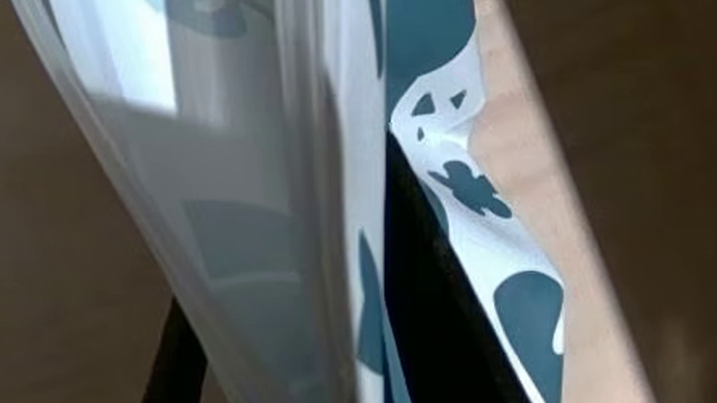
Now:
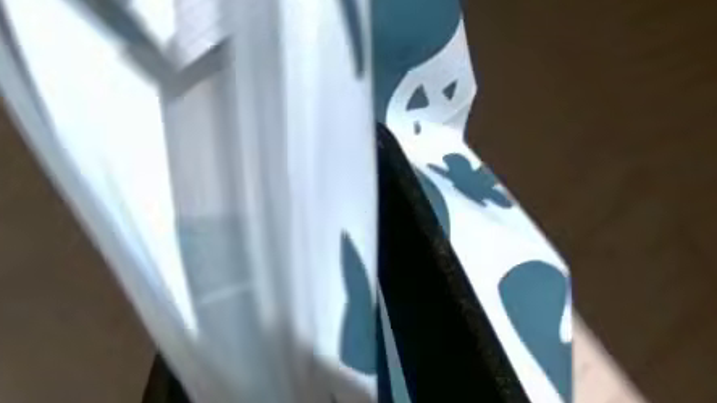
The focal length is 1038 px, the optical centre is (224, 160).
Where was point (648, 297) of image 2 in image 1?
[582, 8]
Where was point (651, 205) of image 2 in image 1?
out of view
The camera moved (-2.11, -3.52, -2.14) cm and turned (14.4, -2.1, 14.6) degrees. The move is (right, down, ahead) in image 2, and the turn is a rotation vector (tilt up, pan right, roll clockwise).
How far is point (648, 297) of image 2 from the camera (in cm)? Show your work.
Same point in image 1: (582, 8)
Lens distortion: small
Corrected for the turn = (582, 8) rotated by (-14.4, 2.1, -14.6) degrees = (602, 177)
Parallax in y = 177 − 297 = -120 px
Pixels from centre = 177 − 160 = 17 px
Depth = (focal length × move down − pixels from centre × move ahead) ÷ parallax = (1038 × (-3.52) − 17 × (-2.14)) ÷ (-120) = (-3653.76 − (-36.38)) ÷ (-120) = -3617.38 ÷ (-120) = 30.1 cm
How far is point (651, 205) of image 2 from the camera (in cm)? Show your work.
Same point in image 1: out of view, so can't triangulate
Depth ≈ 31.2 cm
